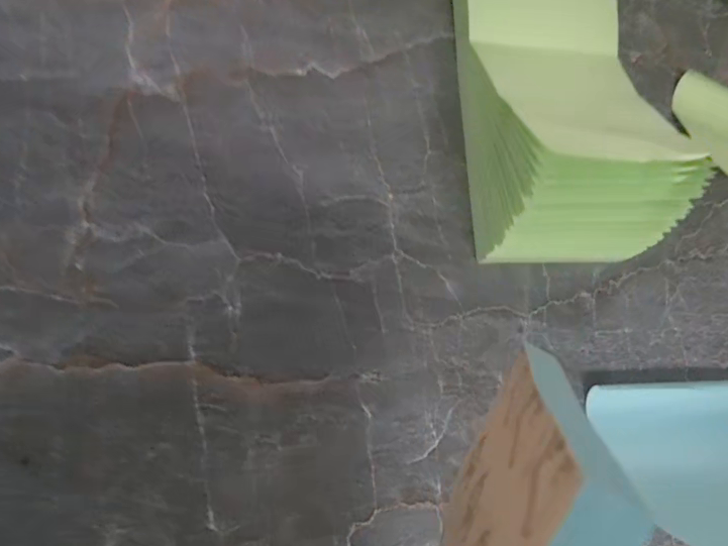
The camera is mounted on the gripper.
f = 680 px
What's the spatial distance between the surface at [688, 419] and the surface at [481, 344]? ~7.6 centimetres
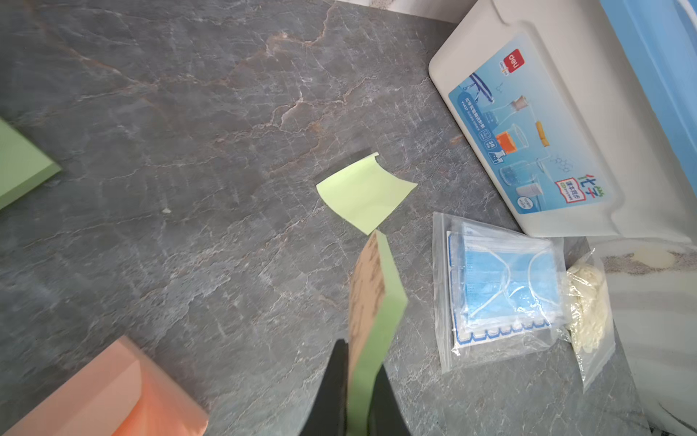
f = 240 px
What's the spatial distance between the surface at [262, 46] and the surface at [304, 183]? ~12.7 centimetres
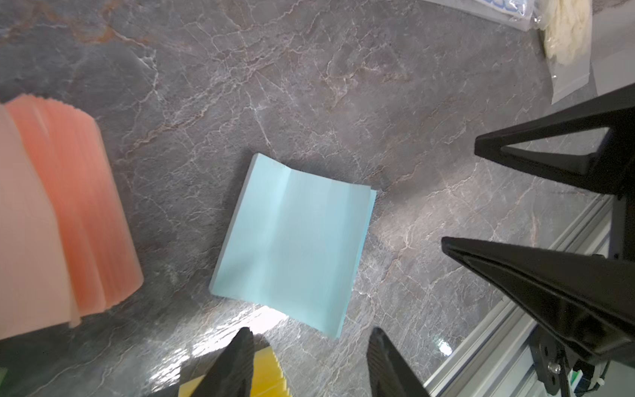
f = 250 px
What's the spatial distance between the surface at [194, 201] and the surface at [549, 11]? ~44.2 centimetres
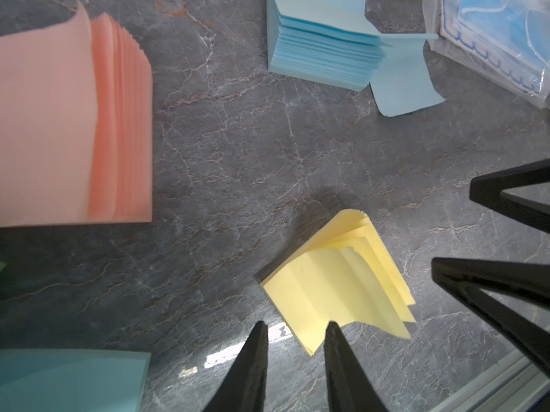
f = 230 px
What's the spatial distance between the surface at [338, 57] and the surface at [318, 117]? ~3.7 centimetres
